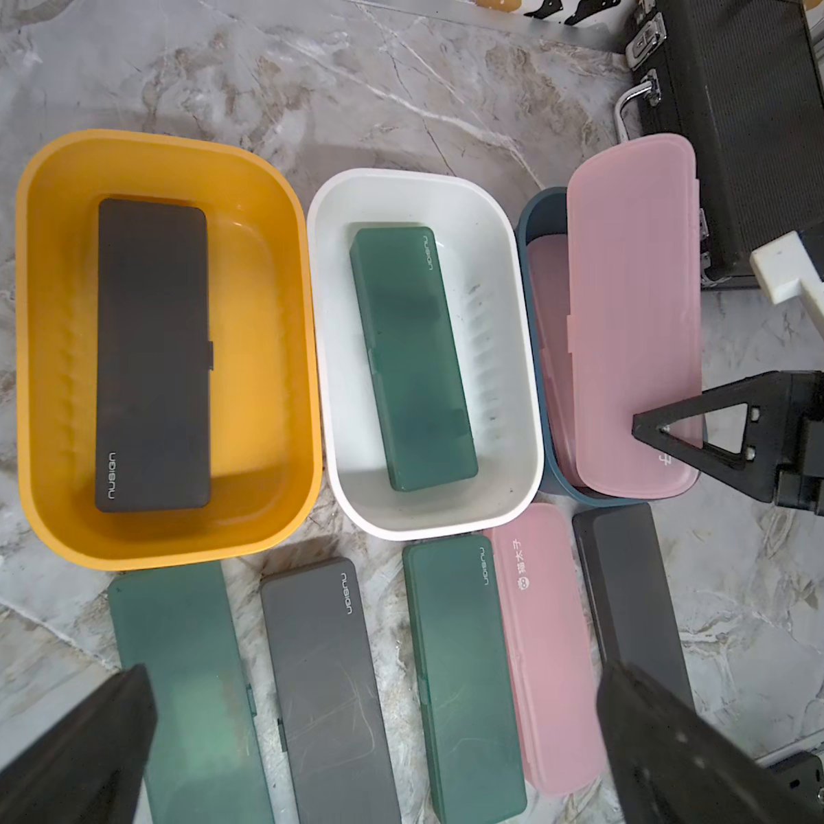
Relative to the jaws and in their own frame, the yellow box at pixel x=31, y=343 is 19 cm to the left, 1 cm up and 19 cm forward.
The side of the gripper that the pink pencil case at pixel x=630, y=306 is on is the right.
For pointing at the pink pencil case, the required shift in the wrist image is up.
